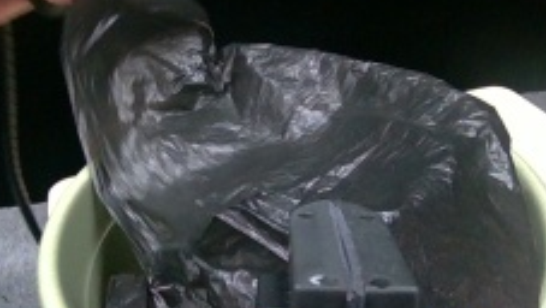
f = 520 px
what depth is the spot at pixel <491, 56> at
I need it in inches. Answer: 56.3 inches
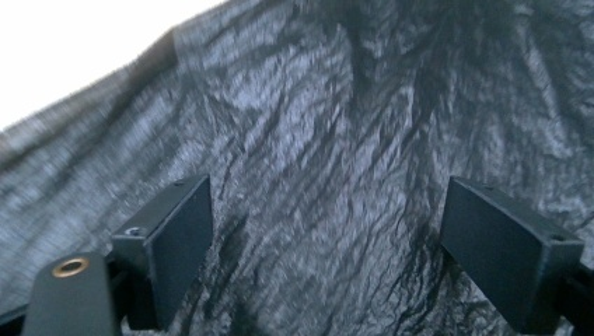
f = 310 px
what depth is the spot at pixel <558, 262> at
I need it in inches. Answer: 2.4 inches
